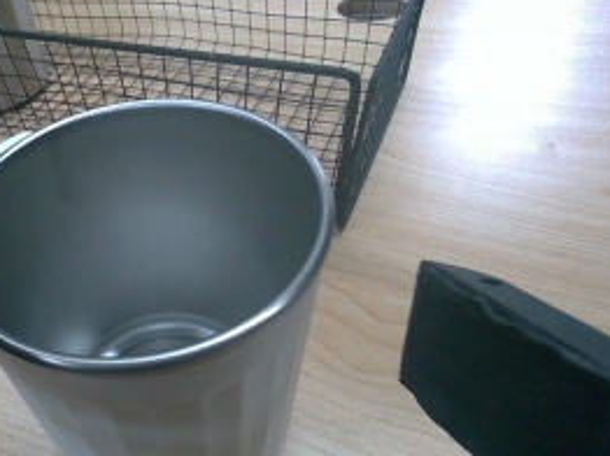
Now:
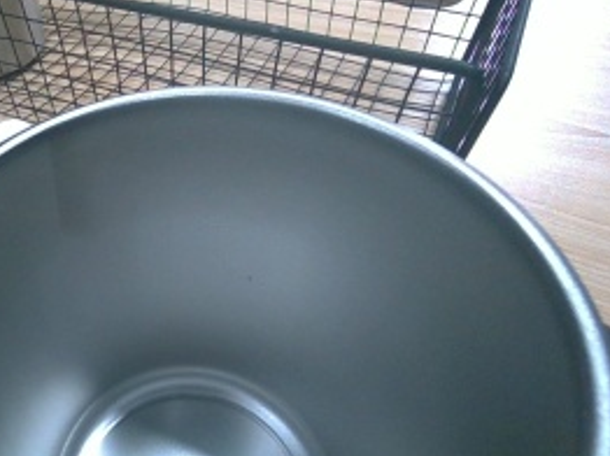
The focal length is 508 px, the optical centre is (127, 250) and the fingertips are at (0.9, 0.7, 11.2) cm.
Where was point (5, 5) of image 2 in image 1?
[13, 50]
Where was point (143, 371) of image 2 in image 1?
[129, 319]
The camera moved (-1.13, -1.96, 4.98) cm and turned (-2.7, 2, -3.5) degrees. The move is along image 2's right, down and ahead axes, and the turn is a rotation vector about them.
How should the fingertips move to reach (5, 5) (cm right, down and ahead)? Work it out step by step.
In image 1: (13, 50)
Lens distortion: small
Without the rotation = (13, 50) rotated by (2.7, -2, 3.5) degrees = (5, 13)
Shift in y = 13 − 5 = 8 px, too small to triangulate
Depth by eye ≈ 28.5 cm
Right of the camera ≈ -6.9 cm
Down from the camera ≈ -13.9 cm
Offset = (right, down, depth) − fingertips = (-6.9, -13.9, 28.5) − (0.9, 0.7, 11.2) = (-7.8, -14.6, 17.3) cm
Between the fingers? no
